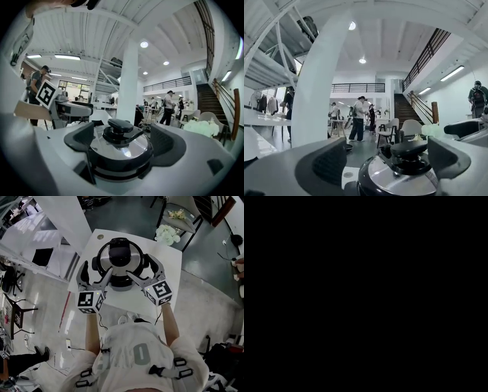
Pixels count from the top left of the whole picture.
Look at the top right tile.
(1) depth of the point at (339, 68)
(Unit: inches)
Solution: About 291.9 inches
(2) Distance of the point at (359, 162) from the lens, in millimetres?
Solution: About 1420 millimetres
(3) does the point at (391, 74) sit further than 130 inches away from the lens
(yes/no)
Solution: Yes
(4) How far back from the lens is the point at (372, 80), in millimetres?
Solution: About 6772 millimetres
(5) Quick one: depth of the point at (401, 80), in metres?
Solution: About 6.612 metres
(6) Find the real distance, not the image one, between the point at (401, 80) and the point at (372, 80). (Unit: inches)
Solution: About 99.5 inches
